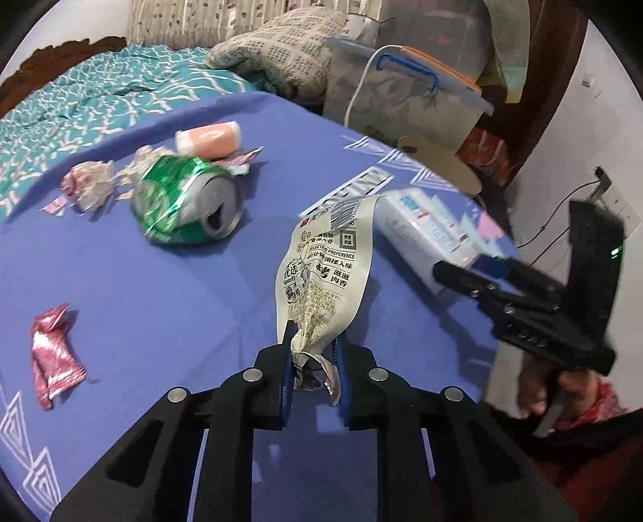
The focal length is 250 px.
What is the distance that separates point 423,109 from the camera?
0.482m

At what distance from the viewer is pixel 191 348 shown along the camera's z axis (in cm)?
14.8

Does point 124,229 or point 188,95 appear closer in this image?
point 124,229

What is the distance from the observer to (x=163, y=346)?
0.143 meters

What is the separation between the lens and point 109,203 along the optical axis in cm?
21.7

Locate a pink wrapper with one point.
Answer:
[52, 357]

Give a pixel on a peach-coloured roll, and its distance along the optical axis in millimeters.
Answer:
[209,138], 254 millimeters

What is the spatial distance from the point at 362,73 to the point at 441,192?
0.411 m

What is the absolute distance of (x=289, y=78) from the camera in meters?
0.520

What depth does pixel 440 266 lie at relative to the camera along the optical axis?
16.8cm

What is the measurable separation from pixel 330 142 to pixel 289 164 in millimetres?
117

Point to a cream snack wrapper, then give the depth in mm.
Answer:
(321,273), 112 mm

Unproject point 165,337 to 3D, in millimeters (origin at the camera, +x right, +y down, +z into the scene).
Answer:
(-106, 48, 147)

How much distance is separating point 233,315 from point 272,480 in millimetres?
118

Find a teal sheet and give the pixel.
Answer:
[80,105]

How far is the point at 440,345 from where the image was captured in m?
0.184

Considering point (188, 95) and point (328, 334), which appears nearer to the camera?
point (328, 334)

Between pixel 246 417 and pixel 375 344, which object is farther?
pixel 375 344

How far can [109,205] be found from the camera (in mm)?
216

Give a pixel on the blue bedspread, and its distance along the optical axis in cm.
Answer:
[160, 281], 17.3 cm

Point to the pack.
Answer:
(422, 233)

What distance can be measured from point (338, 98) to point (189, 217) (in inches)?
24.13

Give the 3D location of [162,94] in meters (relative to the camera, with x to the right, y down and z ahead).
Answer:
(-0.452, -0.521, 0.486)
